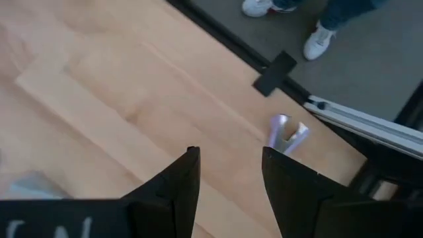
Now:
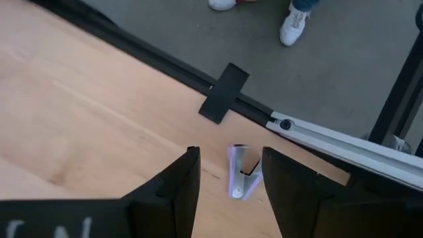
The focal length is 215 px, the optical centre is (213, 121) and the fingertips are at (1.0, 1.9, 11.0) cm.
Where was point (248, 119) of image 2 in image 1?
[290, 98]
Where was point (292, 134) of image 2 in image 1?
[325, 112]
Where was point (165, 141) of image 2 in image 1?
[221, 104]
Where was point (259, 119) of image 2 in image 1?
[299, 99]
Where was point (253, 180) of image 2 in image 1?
[289, 145]
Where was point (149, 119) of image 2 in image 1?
[212, 84]
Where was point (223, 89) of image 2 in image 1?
[275, 71]
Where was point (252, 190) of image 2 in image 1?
[287, 153]
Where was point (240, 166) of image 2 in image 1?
[280, 132]
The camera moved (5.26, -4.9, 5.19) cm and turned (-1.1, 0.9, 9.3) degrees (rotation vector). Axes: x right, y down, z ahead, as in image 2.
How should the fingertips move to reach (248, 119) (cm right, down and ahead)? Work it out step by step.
Same point in image 1: (290, 98)
Lens distortion: small
Corrected for the turn = (290, 98) rotated by (1.1, -0.9, -9.3) degrees = (281, 82)
Parallax in y = 82 − 119 = -37 px
Pixels from centre = 82 − 121 = -39 px
Depth = (focal length × move down − pixels from centre × move ahead) ÷ parallax = (215 × (-4.9) − (-39) × 5.19) ÷ (-37) = (-1053.5 − (-202.41)) ÷ (-37) = -851.09 ÷ (-37) = 23.0 cm
Right of the camera = (x − centre x) × depth ÷ focal length = (248 − 213) × 23.0 ÷ 215 = 3.7 cm
Down from the camera = (y − centre y) × depth ÷ focal length = (119 − 121) × 23.0 ÷ 215 = -0.2 cm
Offset = (right, down, depth) − fingertips = (3.7, -0.2, 23.0) − (1.0, 1.9, 11.0) = (2.7, -2.1, 12.0) cm
Between the fingers? no
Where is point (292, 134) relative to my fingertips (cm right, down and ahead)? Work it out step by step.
Same point in image 1: (325, 112)
Lens distortion: small
Corrected for the turn = (325, 112) rotated by (1.1, -0.9, -9.3) degrees = (318, 90)
Parallax in y = 90 − 134 = -44 px
Pixels from centre = 90 − 121 = -31 px
Depth = (focal length × move down − pixels from centre × move ahead) ÷ parallax = (215 × (-4.9) − (-31) × 5.19) ÷ (-44) = (-1053.5 − (-160.89)) ÷ (-44) = -892.61 ÷ (-44) = 20.3 cm
Right of the camera = (x − centre x) × depth ÷ focal length = (292 − 213) × 20.3 ÷ 215 = 7.5 cm
Down from the camera = (y − centre y) × depth ÷ focal length = (134 − 121) × 20.3 ÷ 215 = 1.2 cm
Offset = (right, down, depth) − fingertips = (7.5, 1.2, 20.3) − (1.0, 1.9, 11.0) = (6.5, -0.7, 9.3) cm
Between the fingers? no
